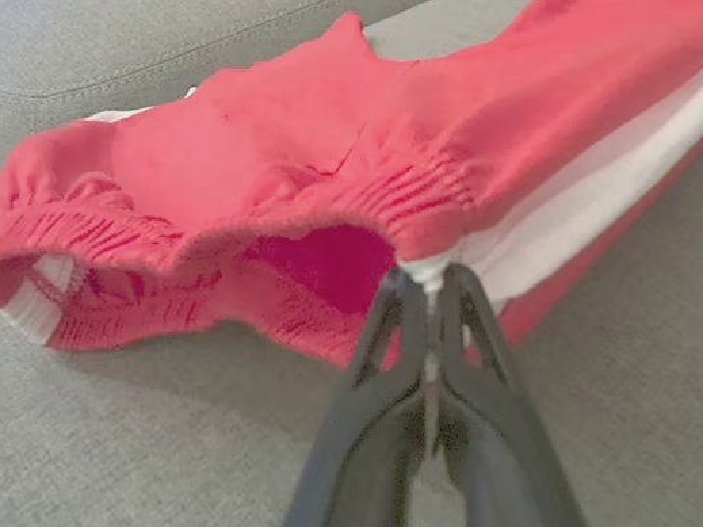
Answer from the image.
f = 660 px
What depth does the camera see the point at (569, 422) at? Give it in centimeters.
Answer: 19.2 cm.
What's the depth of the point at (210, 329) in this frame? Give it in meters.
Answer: 0.233 m.
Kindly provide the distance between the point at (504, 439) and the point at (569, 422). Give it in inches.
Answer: 5.2 in.
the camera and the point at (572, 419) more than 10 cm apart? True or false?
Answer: True.
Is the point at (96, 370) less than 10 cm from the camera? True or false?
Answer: False.
